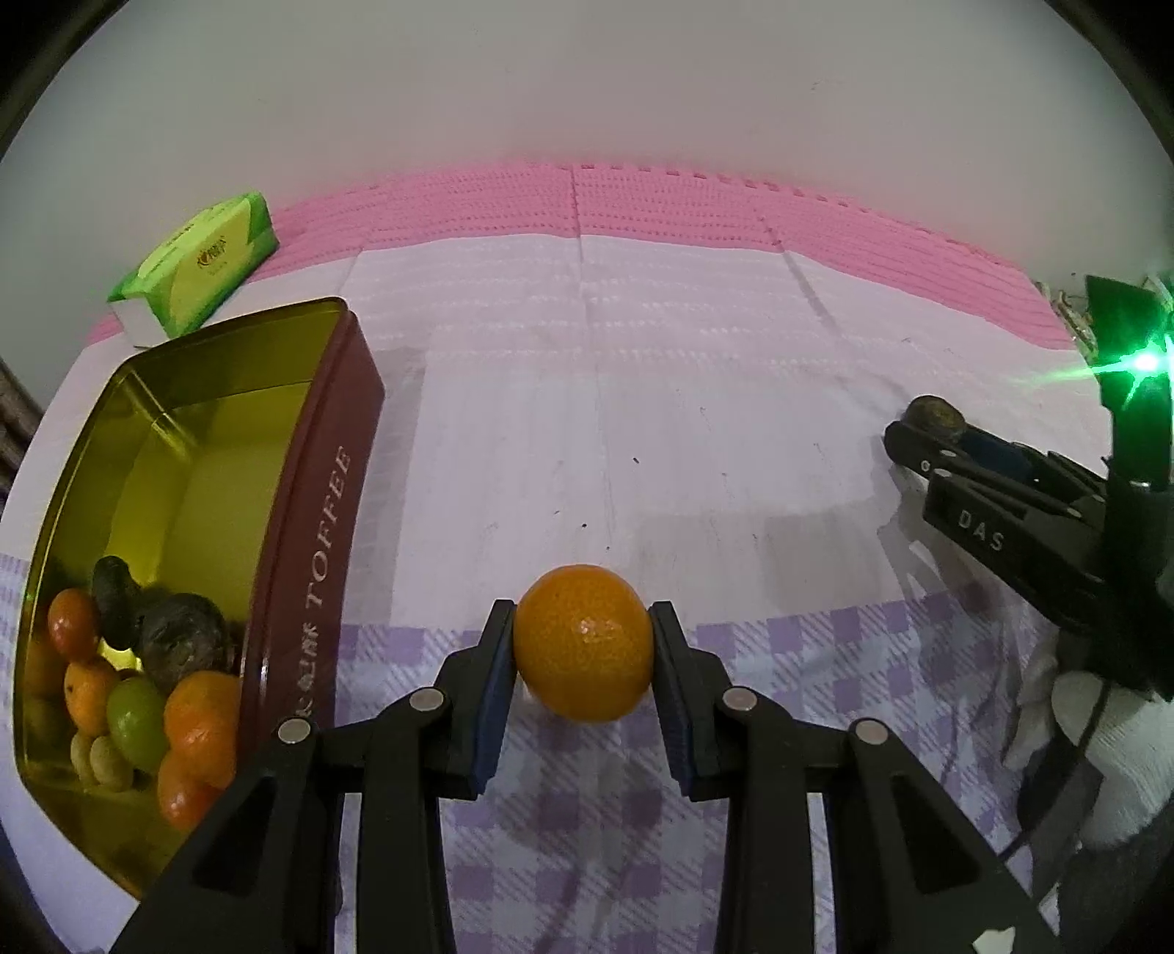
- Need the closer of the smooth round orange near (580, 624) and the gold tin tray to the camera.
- the smooth round orange
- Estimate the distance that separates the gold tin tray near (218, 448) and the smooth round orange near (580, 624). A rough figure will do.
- 8 inches
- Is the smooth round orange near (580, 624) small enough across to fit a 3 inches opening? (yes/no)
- yes
